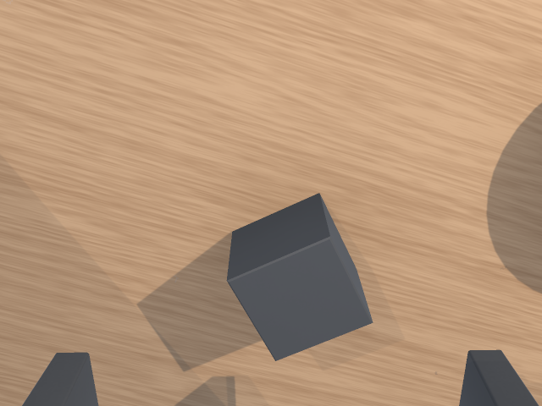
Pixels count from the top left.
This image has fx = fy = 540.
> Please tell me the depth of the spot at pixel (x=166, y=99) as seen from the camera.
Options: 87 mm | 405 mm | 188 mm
188 mm
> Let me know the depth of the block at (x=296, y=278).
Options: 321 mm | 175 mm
175 mm
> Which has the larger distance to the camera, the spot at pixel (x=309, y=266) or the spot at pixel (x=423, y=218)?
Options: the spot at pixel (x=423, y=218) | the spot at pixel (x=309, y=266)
the spot at pixel (x=423, y=218)
